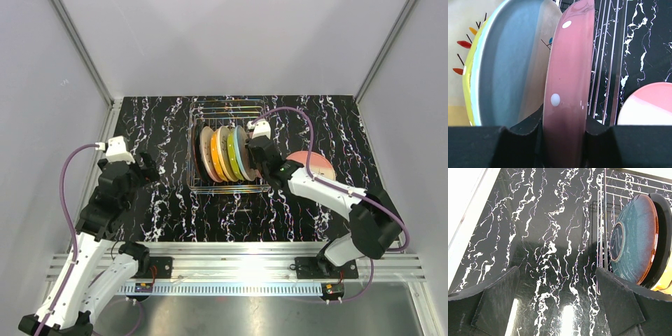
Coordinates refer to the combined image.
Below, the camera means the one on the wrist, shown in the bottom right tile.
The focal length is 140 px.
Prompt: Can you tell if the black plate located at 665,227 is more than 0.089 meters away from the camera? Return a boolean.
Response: true

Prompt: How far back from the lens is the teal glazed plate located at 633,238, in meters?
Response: 0.251

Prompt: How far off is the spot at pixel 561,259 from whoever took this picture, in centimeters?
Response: 41.1

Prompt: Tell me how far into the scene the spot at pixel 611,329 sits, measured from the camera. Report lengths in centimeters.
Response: 11.2

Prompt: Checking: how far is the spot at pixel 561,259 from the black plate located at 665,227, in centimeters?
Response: 26.1

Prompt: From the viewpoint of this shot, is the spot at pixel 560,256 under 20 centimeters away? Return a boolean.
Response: false

